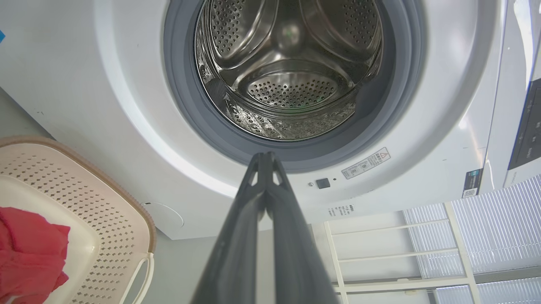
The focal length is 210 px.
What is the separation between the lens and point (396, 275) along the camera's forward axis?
2320mm

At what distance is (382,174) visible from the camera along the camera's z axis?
359 mm

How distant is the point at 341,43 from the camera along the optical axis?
58.1 centimetres

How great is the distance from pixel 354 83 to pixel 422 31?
1.377 ft

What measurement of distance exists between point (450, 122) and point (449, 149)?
0.146 ft

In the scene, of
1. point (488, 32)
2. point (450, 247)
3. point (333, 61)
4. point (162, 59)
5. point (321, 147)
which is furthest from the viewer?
point (450, 247)

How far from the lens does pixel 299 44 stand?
2.001 ft

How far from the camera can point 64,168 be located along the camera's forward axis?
0.335 meters

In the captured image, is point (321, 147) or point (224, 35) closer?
point (321, 147)

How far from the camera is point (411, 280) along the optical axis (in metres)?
2.242

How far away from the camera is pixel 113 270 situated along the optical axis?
1.270 ft

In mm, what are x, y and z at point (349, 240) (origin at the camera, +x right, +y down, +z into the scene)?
(970, 1119, 2466)

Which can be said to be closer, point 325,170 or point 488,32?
point 488,32

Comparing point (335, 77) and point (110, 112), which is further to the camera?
point (335, 77)

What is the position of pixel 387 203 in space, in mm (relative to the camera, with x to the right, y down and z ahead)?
(221, 105, 381)

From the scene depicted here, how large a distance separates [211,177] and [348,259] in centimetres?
264.5

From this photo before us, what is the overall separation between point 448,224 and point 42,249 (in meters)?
2.883

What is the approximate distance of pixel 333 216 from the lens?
16.69 inches

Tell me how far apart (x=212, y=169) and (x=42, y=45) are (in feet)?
1.036

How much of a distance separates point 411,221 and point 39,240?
9.168 ft

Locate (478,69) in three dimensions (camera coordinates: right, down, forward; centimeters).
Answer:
(24.9, -9.2, 23.3)

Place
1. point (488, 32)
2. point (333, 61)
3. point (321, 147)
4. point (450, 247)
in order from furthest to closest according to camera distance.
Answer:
point (450, 247) > point (333, 61) > point (321, 147) > point (488, 32)

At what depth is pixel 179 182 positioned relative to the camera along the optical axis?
0.416 m
